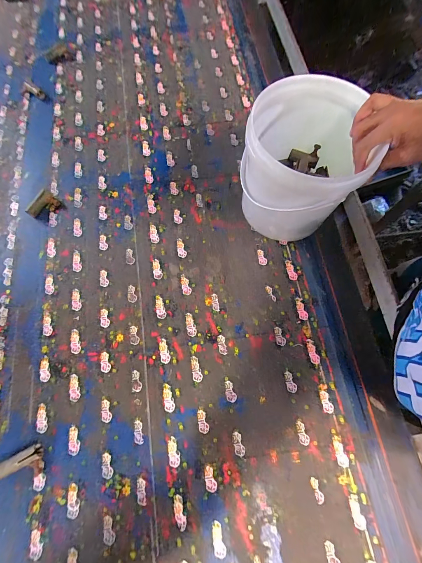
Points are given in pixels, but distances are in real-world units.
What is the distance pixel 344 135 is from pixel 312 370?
0.43 metres

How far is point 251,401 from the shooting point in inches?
16.30

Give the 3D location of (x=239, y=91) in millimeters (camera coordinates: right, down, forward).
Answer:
(72, -479, 665)

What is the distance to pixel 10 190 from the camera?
0.57m

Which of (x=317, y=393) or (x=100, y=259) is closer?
(x=317, y=393)

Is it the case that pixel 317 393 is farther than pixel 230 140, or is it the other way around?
pixel 230 140

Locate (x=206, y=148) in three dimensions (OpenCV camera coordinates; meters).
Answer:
(-0.011, -0.309, 0.607)

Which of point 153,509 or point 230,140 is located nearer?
point 153,509

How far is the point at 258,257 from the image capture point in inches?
19.82

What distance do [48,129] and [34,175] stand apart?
0.464 ft

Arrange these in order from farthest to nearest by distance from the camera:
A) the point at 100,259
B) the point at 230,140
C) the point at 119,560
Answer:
1. the point at 230,140
2. the point at 100,259
3. the point at 119,560

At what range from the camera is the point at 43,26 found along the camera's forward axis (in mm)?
819

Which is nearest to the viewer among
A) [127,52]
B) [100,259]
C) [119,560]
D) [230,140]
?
[119,560]

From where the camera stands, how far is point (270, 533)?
1.163 feet

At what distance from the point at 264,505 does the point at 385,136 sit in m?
0.55

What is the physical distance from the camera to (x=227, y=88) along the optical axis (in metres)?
0.67

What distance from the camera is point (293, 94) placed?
16.73 inches

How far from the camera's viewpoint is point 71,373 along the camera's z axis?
429mm

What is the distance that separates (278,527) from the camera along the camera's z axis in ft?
1.17

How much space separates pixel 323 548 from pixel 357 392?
22.0cm

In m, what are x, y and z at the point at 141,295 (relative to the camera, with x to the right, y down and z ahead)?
(-0.129, 0.027, 0.474)

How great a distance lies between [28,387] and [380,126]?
0.67 metres

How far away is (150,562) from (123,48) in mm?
1139
